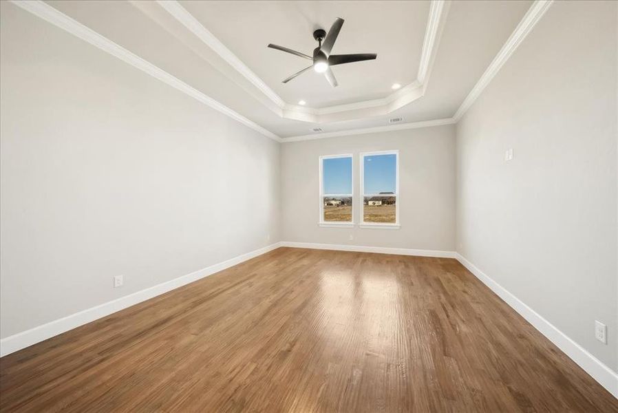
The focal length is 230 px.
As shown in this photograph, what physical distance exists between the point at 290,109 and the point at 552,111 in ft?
12.4

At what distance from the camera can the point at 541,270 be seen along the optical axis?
203 cm

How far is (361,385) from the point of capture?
4.76 ft

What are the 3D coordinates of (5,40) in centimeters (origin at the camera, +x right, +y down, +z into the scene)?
(-235, -128, 179)

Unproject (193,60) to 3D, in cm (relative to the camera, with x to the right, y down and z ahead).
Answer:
(-135, -171, 269)

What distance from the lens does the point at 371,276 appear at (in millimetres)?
3648

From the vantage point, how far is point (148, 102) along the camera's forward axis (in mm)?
2848

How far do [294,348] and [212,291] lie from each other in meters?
1.71

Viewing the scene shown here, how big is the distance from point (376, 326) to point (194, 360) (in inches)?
60.9

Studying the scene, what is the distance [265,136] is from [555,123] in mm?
4778

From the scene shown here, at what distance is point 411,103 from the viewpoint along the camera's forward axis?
392 centimetres

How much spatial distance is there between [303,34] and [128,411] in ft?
11.6

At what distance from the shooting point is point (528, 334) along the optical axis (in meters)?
2.01

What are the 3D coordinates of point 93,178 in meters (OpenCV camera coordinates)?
(-2.17, -0.28, 2.31)

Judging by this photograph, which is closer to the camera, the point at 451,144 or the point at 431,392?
the point at 431,392

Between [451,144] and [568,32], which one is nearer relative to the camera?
[568,32]

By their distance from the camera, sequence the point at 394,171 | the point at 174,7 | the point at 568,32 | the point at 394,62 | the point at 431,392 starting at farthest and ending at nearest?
the point at 394,171 → the point at 394,62 → the point at 174,7 → the point at 568,32 → the point at 431,392

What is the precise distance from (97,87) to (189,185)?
4.81ft

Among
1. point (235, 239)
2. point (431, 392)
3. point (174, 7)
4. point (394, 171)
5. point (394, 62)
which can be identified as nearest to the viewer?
point (431, 392)

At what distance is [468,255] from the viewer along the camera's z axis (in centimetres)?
401

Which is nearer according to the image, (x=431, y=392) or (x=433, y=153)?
(x=431, y=392)

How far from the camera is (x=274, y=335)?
2023 millimetres

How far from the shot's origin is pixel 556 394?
1.37 m
